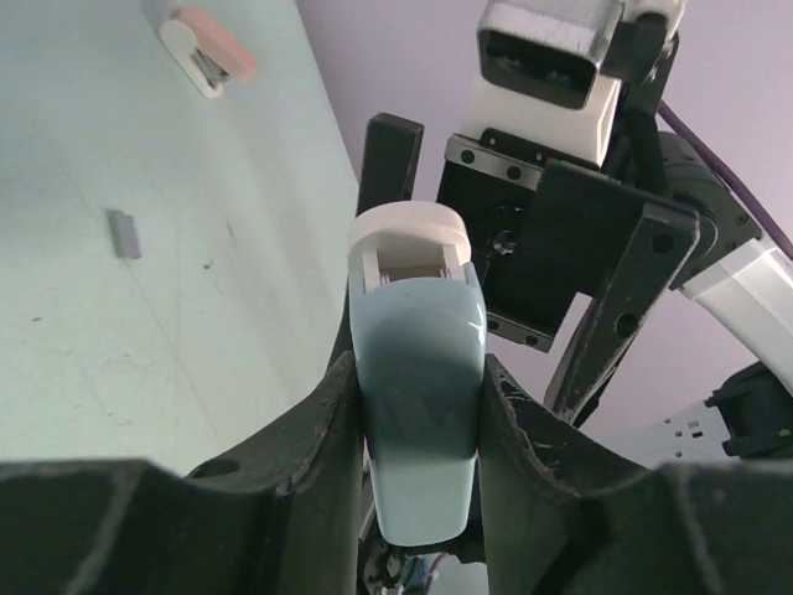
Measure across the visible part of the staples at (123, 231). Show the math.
Physical size ≈ 3.0 cm
Edge pixels: (119, 209), (129, 258)
Size in the image = √((129 − 119)² + (258 − 209)²) = 50 px
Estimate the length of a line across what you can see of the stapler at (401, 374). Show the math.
Physical size ≈ 2.8 cm
Edge pixels: (358, 381), (483, 363)
Size in the image = √((483 − 358)² + (381 − 363)²) = 126 px
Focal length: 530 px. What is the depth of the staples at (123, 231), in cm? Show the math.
Distance from the camera = focal length × physical size ÷ size in the image = 530 × 3.0 ÷ 50 = 31.8 cm
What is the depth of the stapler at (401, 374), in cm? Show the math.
Distance from the camera = focal length × physical size ÷ size in the image = 530 × 2.8 ÷ 126 = 11.8 cm
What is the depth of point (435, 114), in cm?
71.8
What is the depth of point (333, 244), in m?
0.60
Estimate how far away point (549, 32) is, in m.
0.17
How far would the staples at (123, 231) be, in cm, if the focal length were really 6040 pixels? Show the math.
Distance from the camera = focal length × physical size ÷ size in the image = 6040 × 3.0 ÷ 50 = 362.4 cm
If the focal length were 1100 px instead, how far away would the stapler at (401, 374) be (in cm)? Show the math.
Distance from the camera = focal length × physical size ÷ size in the image = 1100 × 2.8 ÷ 126 = 24.4 cm
